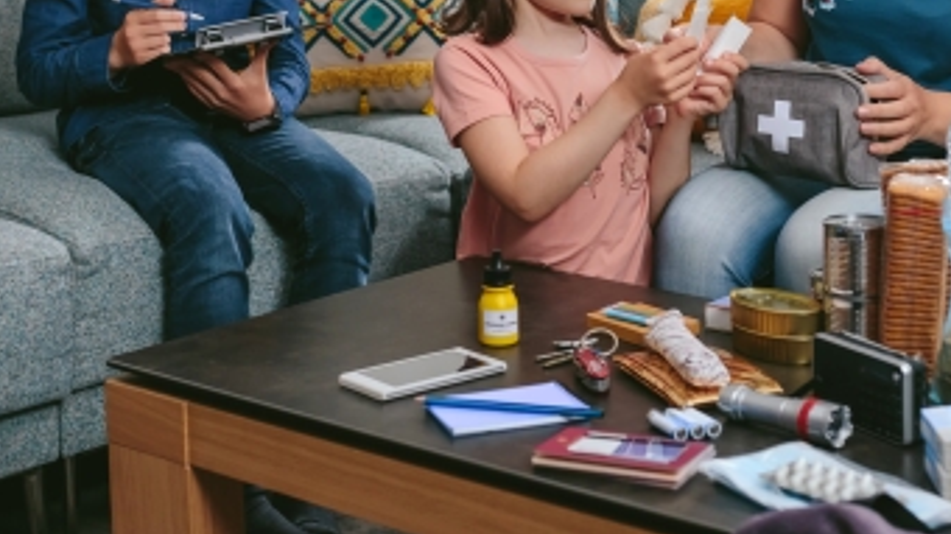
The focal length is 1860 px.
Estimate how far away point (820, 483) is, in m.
1.29
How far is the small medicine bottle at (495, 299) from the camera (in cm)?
171.5
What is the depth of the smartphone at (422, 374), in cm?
161.2
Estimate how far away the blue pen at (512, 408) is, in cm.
151.9
